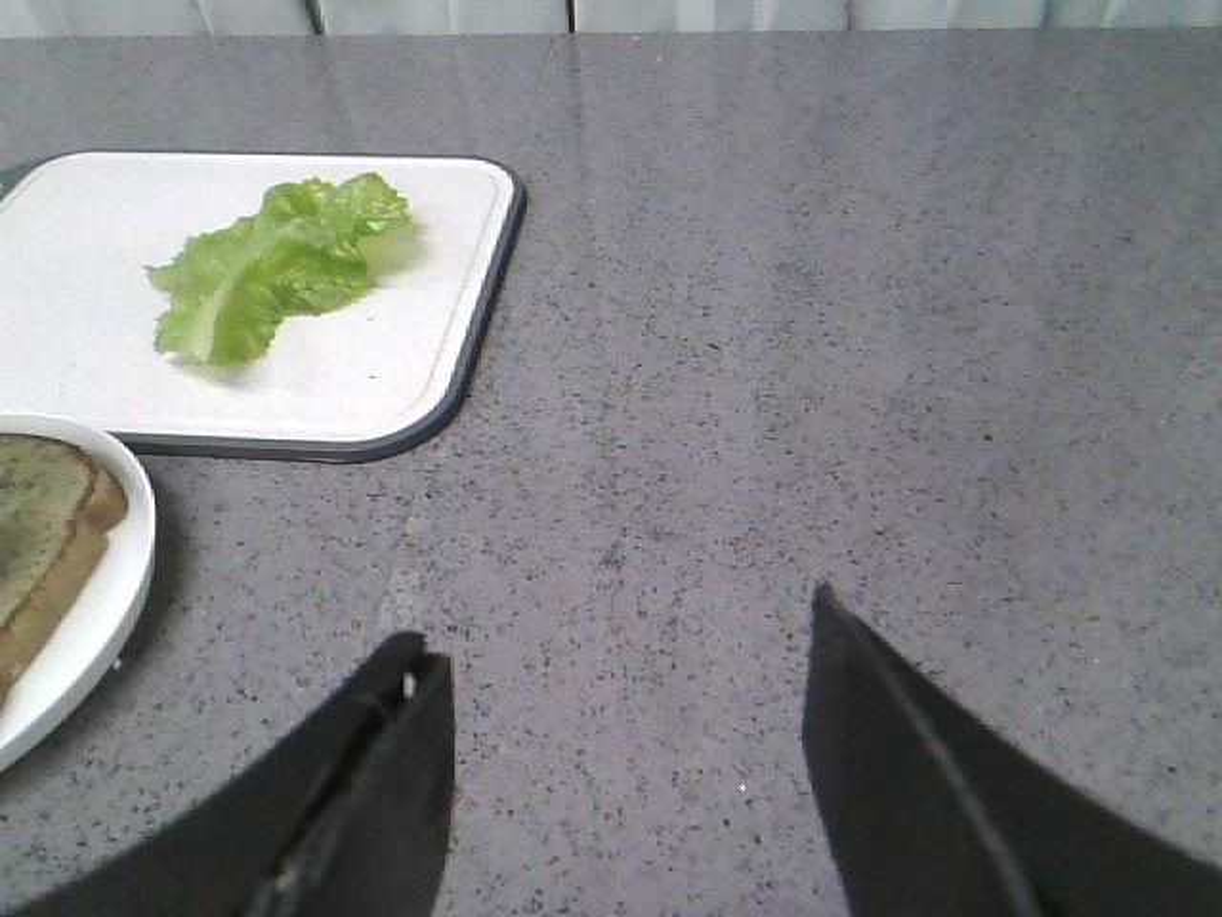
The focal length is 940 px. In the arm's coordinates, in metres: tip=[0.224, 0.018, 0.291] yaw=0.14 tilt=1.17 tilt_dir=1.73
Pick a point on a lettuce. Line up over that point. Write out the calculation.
Lettuce: pixel (277, 268)
Going straight down, the gripper lands: below the image
Gap right in the image: about -0.179 m
Gap up in the image: about 0.338 m
Image right, in the arm's axes = (cos(yaw), sin(yaw)) = (cos(0.14), sin(0.14)) = (0.990, 0.140)
Image up, in the arm's axes = (-sin(yaw), cos(yaw)) = (-0.140, 0.990)
Move = gap right * image right + gap up * image up = -0.179 * (0.990, 0.140) + 0.338 * (-0.140, 0.990) = (-0.225, 0.310) m
New position = tip + move = (0.224, 0.018) + (-0.225, 0.310) = (-0.001, 0.328) m
Distance to move = sqrt((-0.225)^2 + 0.310^2) = 0.383 m
Lined up before moving (within 0.02 m)? 0.383 >= 0.02, so no
